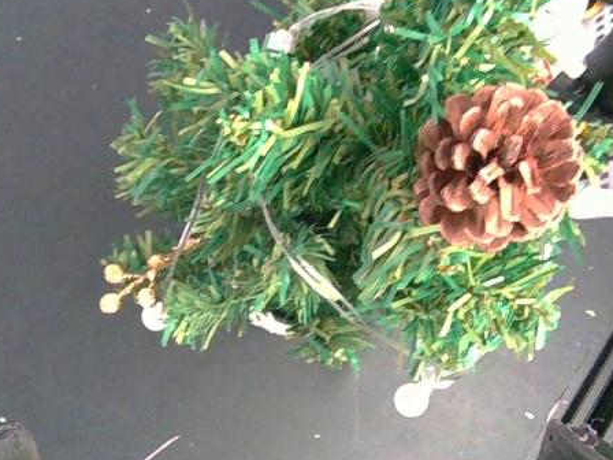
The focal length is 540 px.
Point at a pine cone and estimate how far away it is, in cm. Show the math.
Position in the image: (501, 162)
Edges: (482, 248), (513, 84)
Apparent size = √((513 − 482)² + (248 − 84)²) = 167 px
Real size ≈ 4.3 cm
Distance = focal length × real size / apparent size = 540 × 4.3 / 167 = 13.9 cm
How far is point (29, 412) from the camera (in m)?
0.360
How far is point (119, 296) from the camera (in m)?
0.237
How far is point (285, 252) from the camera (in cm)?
18.3
